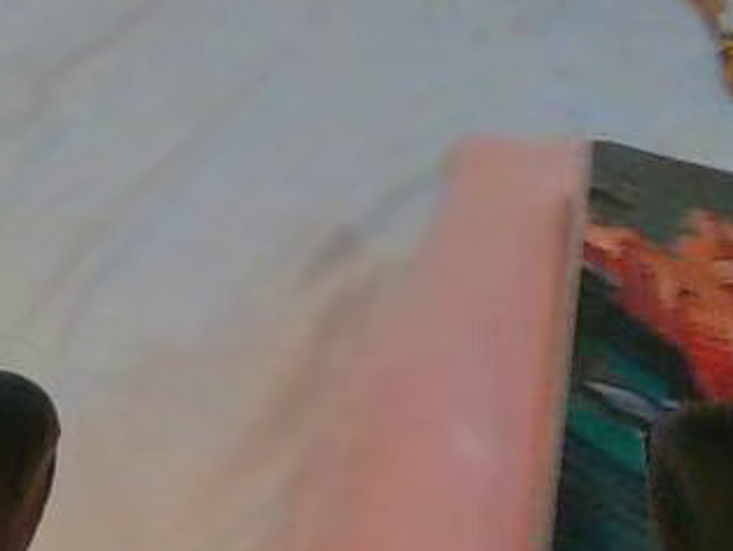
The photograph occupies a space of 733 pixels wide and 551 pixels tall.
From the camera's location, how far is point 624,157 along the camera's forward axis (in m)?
0.30

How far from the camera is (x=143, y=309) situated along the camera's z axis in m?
0.41

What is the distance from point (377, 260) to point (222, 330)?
0.10 meters

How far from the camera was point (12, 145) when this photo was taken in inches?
19.40

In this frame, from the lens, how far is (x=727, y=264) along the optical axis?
0.27 m

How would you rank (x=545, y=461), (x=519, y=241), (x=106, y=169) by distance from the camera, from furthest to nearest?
(x=106, y=169), (x=519, y=241), (x=545, y=461)

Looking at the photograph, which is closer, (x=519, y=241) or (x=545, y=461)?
(x=545, y=461)

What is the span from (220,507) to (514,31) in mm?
575

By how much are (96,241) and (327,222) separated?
0.405 feet

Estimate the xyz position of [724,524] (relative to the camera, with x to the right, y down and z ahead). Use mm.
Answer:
(32, 23, 89)

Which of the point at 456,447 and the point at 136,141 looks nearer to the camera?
the point at 456,447

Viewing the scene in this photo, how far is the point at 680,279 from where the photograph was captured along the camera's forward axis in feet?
0.86

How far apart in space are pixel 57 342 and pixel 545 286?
0.682ft

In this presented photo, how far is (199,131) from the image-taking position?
55.2cm

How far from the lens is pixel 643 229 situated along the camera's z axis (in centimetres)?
27.5

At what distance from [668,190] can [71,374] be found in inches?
8.91

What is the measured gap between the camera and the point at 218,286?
0.44 metres

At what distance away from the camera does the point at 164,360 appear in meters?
0.39

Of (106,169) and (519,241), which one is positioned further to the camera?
(106,169)

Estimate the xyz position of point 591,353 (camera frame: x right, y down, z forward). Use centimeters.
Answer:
(5.4, 1.9, 23.6)

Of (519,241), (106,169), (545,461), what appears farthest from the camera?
(106,169)

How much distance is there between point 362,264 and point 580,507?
0.946 feet

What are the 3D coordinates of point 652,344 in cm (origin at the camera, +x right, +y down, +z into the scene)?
(6.9, 1.7, 24.0)
